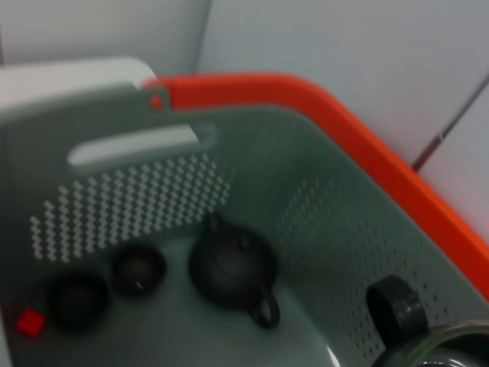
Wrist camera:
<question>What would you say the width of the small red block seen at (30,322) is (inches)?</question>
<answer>0.8 inches</answer>
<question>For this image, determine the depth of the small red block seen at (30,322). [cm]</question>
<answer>35.6 centimetres</answer>
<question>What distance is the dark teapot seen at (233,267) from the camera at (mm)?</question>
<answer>392 millimetres</answer>
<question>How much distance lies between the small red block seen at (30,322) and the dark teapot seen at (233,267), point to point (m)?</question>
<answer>0.161 metres</answer>
